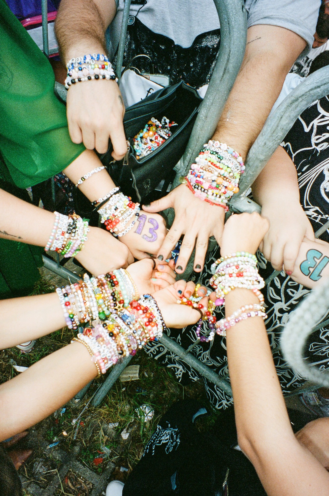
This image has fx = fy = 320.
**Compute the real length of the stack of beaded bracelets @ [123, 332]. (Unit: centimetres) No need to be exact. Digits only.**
12

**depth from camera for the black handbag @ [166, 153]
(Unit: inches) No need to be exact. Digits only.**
19

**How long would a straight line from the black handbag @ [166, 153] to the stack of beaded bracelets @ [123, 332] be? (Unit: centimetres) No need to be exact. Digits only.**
28

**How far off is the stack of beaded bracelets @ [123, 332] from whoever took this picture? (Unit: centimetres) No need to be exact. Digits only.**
46

